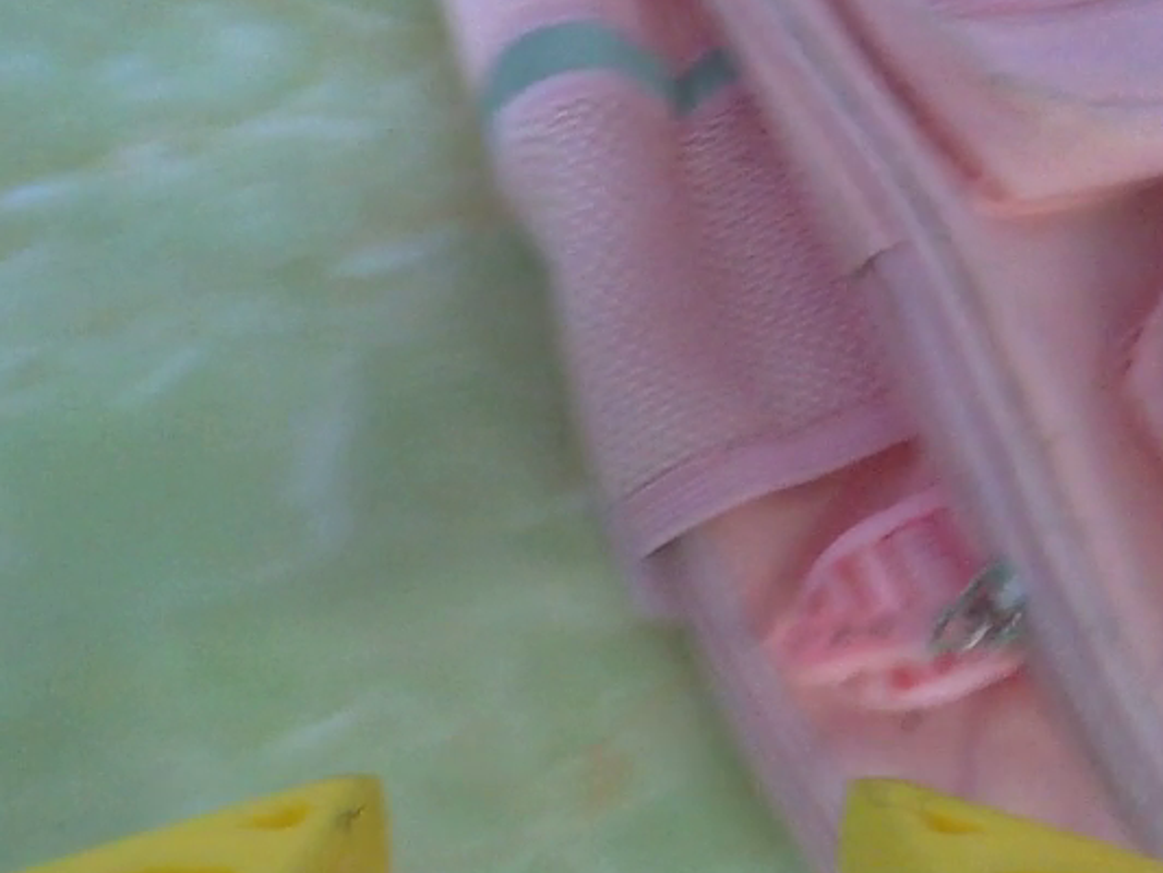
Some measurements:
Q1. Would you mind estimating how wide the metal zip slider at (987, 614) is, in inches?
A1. 0.5 in

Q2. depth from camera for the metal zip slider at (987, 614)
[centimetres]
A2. 13.4 cm

